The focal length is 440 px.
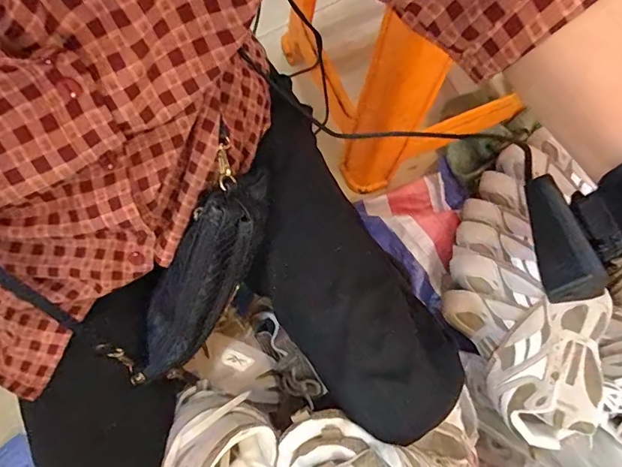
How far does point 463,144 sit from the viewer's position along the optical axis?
828 millimetres

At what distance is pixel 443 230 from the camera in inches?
31.80

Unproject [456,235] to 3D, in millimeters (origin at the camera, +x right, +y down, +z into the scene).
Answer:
(261, 3, 784)

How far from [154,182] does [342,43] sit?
0.697 meters

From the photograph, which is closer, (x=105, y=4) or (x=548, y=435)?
(x=105, y=4)

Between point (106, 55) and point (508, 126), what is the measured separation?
714 mm

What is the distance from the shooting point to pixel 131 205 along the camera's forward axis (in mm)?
323

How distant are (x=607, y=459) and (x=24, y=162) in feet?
2.623

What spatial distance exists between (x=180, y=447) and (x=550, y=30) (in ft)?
1.308

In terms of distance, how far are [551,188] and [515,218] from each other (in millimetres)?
500

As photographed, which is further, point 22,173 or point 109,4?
point 22,173

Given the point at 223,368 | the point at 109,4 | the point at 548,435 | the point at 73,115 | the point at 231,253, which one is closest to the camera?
the point at 109,4

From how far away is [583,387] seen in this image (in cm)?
59.7

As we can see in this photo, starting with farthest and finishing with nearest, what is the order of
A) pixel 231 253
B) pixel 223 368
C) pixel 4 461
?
pixel 4 461 > pixel 223 368 > pixel 231 253

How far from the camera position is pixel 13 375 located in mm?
378

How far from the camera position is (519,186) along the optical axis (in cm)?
73.4

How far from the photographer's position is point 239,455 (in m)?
0.419

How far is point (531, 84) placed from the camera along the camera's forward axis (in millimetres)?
250

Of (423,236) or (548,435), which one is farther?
(423,236)

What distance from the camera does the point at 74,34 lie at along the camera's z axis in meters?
0.241

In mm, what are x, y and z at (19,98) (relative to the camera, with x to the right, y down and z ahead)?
(-166, -76, 249)

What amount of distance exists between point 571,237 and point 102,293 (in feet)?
1.183

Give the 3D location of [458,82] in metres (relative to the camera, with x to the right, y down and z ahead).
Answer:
(0.291, -0.298, 0.867)
